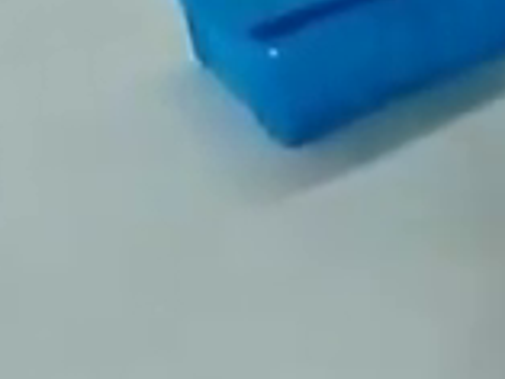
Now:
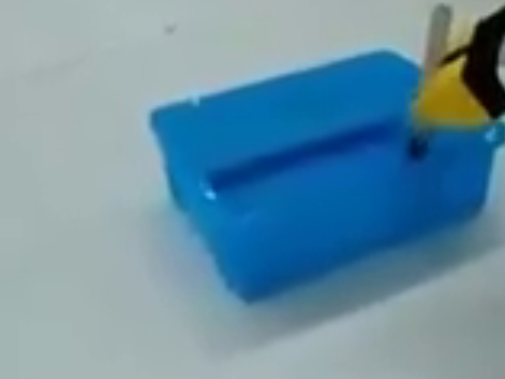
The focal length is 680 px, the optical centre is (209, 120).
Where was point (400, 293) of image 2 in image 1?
[451, 125]
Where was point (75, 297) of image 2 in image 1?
[106, 168]
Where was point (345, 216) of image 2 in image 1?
[384, 46]
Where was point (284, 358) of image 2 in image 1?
[337, 198]
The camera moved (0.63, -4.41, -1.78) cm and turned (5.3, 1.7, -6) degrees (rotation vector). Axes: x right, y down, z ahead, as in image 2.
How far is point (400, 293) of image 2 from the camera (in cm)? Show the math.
Match in image 1: (451, 125)
Lens distortion: too large to triangulate
Depth ≈ 31.7 cm
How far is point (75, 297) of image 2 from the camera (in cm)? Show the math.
Match in image 1: (106, 168)
Lens distortion: too large to triangulate
Depth ≈ 33.7 cm
